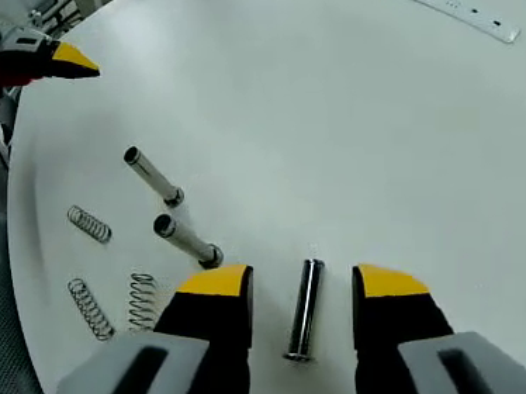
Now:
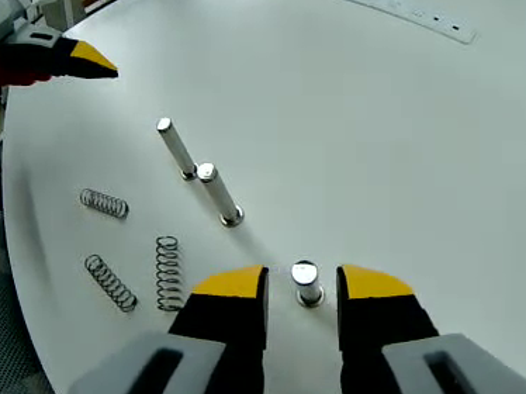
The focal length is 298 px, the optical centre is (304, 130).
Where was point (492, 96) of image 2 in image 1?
out of view
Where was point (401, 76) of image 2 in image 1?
[429, 85]
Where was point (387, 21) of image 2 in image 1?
[418, 13]
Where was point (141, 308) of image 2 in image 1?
[118, 338]
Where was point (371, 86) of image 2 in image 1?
[392, 98]
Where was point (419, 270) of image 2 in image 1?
hidden
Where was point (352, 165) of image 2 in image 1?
[355, 205]
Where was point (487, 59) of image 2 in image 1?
out of view
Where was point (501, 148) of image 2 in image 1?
out of view
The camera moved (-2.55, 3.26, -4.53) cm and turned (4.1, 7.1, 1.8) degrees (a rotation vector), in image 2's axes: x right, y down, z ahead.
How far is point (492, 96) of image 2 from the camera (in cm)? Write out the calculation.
In image 1: out of view, so can't triangulate
Depth by eye ≈ 27.1 cm
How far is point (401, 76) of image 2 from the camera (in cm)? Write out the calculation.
In image 1: (429, 85)
Lens distortion: too large to triangulate
Depth by eye ≈ 29.9 cm
